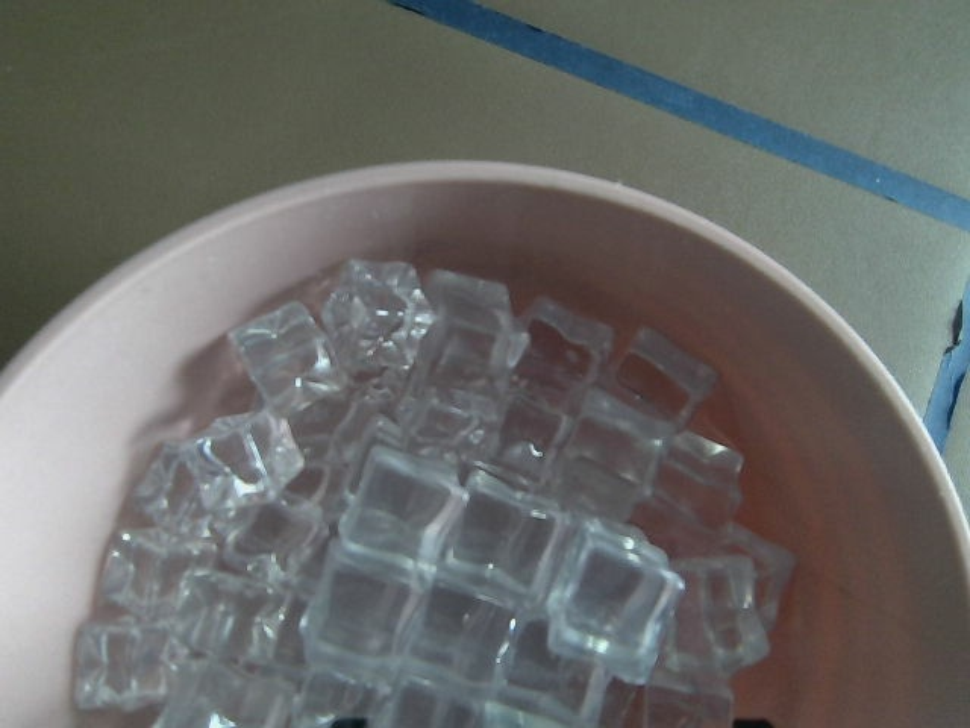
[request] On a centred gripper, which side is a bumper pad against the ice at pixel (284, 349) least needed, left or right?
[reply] right
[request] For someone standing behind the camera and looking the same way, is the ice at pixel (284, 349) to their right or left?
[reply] left
